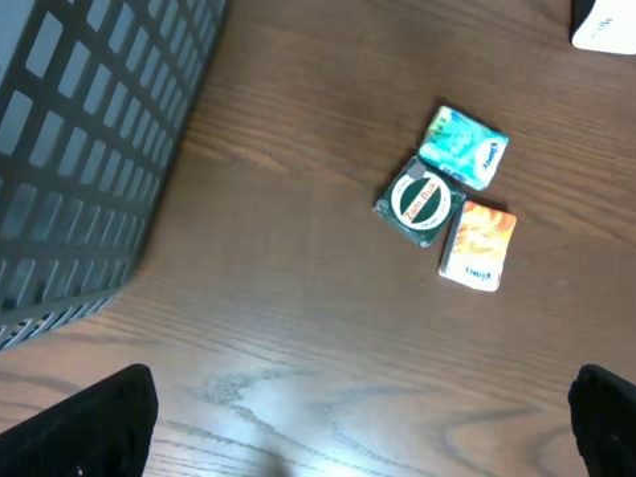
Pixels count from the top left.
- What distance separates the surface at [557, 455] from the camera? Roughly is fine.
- The distance between the lens and the surface at [557, 455] is 0.40 meters.
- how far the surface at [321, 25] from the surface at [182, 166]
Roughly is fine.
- The surface at [321, 25] and the surface at [182, 166] are 0.20 meters apart.
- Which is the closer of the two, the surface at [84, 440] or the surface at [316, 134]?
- The surface at [84, 440] and the surface at [316, 134] differ in depth, and the closer of them is the surface at [84, 440].
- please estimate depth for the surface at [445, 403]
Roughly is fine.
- The depth of the surface at [445, 403] is 0.40 meters.
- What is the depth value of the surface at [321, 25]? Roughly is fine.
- Measured from the camera, the surface at [321, 25] is 0.44 meters away.
